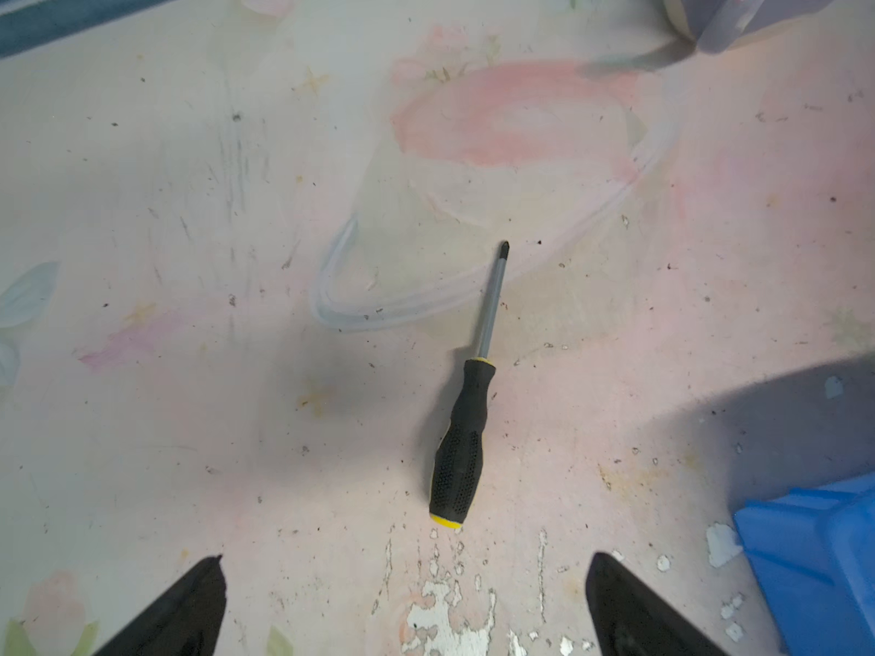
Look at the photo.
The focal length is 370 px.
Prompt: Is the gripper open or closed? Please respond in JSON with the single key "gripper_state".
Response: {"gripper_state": "open"}

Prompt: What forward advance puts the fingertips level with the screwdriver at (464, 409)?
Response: 0.099 metres

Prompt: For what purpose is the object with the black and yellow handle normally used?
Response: Tightening or loosening screws

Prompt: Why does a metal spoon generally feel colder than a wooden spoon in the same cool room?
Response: Metal conducts heat away from the hand more quickly than wood does.

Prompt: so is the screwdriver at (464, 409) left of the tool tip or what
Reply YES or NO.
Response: NO

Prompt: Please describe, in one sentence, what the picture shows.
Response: A screwdriver with a black and yellow handle lies on a worn, pale painted surface, with part of a blue plastic object at the lower right and the dark tips of a gripper at the bottom edge.

